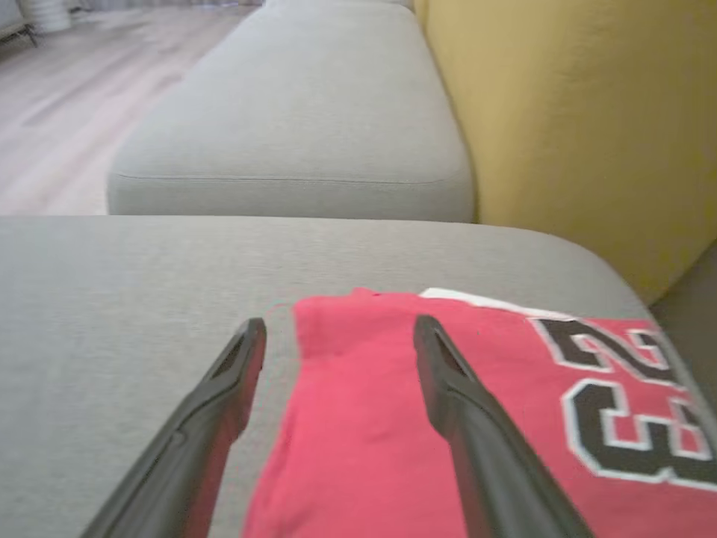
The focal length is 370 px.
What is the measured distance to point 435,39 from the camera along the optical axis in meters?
1.033

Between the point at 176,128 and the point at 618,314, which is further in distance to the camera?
the point at 176,128

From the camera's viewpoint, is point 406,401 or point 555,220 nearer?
point 406,401

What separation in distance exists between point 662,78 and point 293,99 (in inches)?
18.54

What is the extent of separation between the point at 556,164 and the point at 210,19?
3049 millimetres

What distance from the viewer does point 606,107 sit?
0.386m

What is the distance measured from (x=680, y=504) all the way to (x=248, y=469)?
0.658 feet

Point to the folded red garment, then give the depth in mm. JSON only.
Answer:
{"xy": [364, 418], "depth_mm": 180}

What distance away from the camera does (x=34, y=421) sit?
7.84 inches

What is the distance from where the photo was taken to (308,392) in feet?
0.654

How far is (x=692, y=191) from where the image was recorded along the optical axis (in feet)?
1.422

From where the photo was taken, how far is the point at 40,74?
73.22 inches

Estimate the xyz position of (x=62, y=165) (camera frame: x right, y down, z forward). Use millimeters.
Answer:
(-981, -346, 1167)

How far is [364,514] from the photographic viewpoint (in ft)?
0.489

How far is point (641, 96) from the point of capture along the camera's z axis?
0.372m

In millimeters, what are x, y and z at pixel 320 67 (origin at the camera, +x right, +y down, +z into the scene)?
(-74, -380, 721)

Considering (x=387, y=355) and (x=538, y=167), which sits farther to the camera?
(x=538, y=167)

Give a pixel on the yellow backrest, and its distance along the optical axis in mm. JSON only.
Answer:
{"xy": [603, 112], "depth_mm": 389}

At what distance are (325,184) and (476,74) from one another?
322 mm
